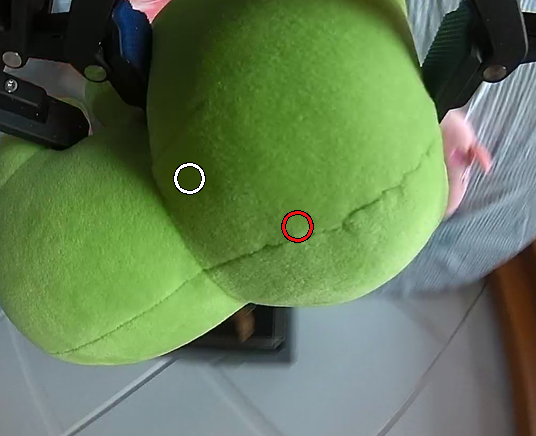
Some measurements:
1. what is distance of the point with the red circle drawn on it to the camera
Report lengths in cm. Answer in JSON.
{"estimate_cm": 7.4}
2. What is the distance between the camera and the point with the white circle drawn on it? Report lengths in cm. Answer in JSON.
{"estimate_cm": 7.7}
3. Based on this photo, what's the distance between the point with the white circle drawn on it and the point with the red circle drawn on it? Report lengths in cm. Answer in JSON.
{"estimate_cm": 2.8}
